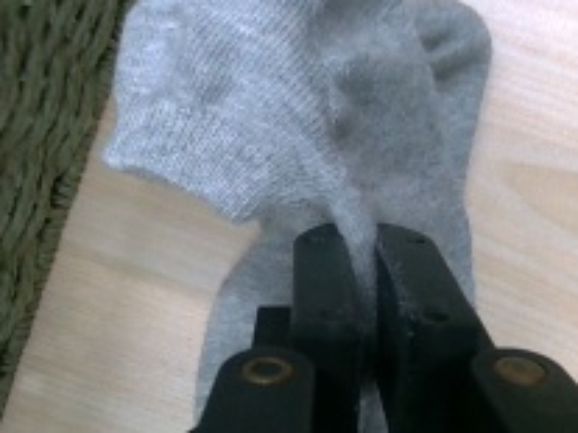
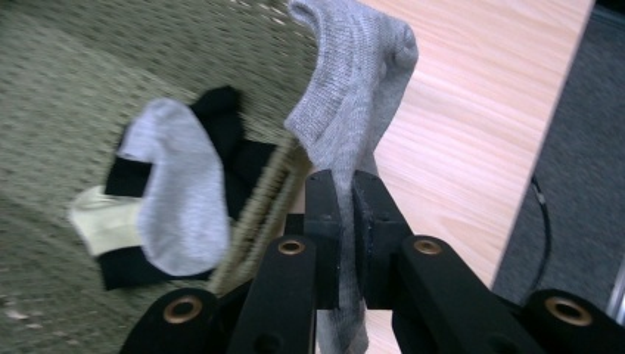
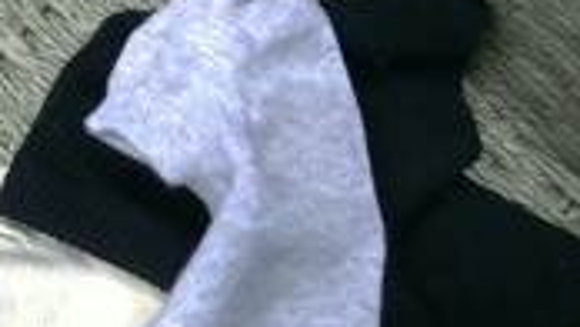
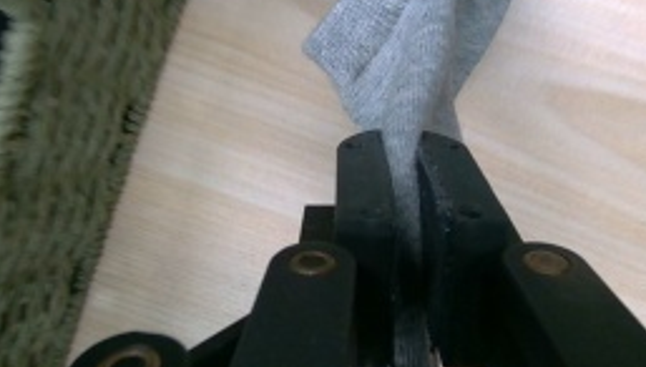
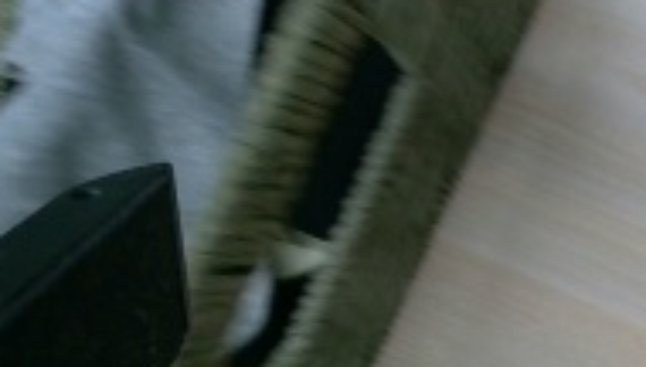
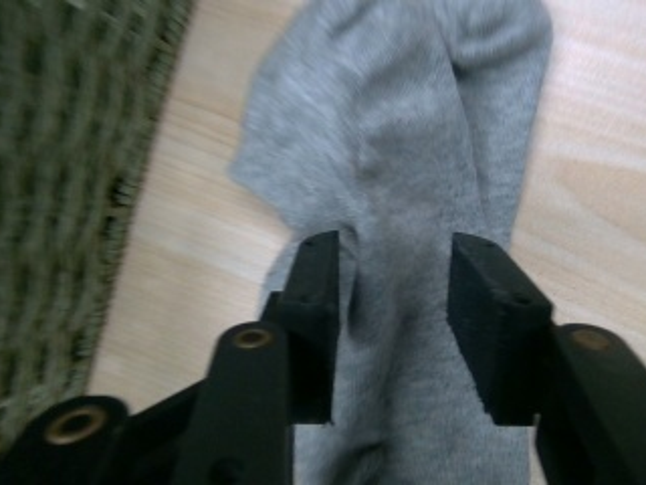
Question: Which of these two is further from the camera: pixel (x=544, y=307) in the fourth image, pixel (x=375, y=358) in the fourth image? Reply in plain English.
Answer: Seen from the camera, of pixel (x=544, y=307) in the fourth image and pixel (x=375, y=358) in the fourth image the further one is pixel (x=375, y=358) in the fourth image.

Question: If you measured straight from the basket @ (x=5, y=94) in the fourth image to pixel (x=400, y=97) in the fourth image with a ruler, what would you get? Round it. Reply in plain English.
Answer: The distance from the basket @ (x=5, y=94) in the fourth image to pixel (x=400, y=97) in the fourth image is 8 cm.

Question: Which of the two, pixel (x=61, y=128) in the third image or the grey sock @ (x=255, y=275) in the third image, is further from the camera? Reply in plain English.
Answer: Depth comparison of pixel (x=61, y=128) in the third image and the grey sock @ (x=255, y=275) in the third image: the farther is pixel (x=61, y=128) in the third image.

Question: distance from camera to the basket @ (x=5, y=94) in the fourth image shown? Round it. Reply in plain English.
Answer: Seen from the camera, the basket @ (x=5, y=94) in the fourth image shown lies at a depth of 12 cm.

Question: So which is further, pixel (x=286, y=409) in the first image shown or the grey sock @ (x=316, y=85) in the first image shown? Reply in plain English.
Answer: Comparing how far pixel (x=286, y=409) in the first image shown and the grey sock @ (x=316, y=85) in the first image shown are from the camera, the farther is the grey sock @ (x=316, y=85) in the first image shown.

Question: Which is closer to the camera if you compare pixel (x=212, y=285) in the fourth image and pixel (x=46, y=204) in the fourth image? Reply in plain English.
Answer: Checking pixel (x=212, y=285) in the fourth image against pixel (x=46, y=204) in the fourth image, the one with less depth is pixel (x=46, y=204) in the fourth image.

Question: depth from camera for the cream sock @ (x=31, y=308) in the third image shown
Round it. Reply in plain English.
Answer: The range from the camera to the cream sock @ (x=31, y=308) in the third image shown is 19 cm.

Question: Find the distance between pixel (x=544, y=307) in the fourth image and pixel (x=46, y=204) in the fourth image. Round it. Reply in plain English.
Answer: A straight line from pixel (x=544, y=307) in the fourth image to pixel (x=46, y=204) in the fourth image would be 13 cm long.

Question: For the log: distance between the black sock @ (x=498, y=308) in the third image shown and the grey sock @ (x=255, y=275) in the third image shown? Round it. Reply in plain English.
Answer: Measured in 3D, the distance from the black sock @ (x=498, y=308) in the third image shown to the grey sock @ (x=255, y=275) in the third image shown is 7 cm.

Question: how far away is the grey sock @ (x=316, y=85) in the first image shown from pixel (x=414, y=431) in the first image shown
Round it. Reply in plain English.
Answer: The segment joining pixel (x=414, y=431) in the first image shown and the grey sock @ (x=316, y=85) in the first image shown has a length of 6 cm.

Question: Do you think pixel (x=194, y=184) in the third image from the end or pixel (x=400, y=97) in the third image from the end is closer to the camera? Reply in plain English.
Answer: Weighing pixel (x=194, y=184) in the third image from the end against pixel (x=400, y=97) in the third image from the end for camera distance, the nearer is pixel (x=400, y=97) in the third image from the end.

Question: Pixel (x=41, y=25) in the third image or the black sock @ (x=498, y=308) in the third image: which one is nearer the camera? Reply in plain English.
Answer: Looking at pixel (x=41, y=25) in the third image and the black sock @ (x=498, y=308) in the third image, the camera sits closer to the black sock @ (x=498, y=308) in the third image.

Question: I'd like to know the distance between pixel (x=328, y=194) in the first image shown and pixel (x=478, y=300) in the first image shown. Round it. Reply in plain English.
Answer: The direct distance between pixel (x=328, y=194) in the first image shown and pixel (x=478, y=300) in the first image shown works out to 9 cm.

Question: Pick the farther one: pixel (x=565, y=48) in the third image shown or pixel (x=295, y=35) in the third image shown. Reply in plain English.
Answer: As for pixel (x=565, y=48) in the third image shown and pixel (x=295, y=35) in the third image shown, the farther away is pixel (x=565, y=48) in the third image shown.

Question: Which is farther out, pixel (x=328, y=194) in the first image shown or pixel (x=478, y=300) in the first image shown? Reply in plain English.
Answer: Of pixel (x=328, y=194) in the first image shown and pixel (x=478, y=300) in the first image shown, the one with the larger depth is pixel (x=478, y=300) in the first image shown.

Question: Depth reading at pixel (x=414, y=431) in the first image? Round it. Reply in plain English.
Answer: The depth of pixel (x=414, y=431) in the first image is 8 cm.

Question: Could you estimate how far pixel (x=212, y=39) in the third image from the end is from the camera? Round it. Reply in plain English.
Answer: The estimated depth of pixel (x=212, y=39) in the third image from the end from the camera is 18 cm.

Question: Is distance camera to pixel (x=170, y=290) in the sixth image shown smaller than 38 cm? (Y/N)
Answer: Y

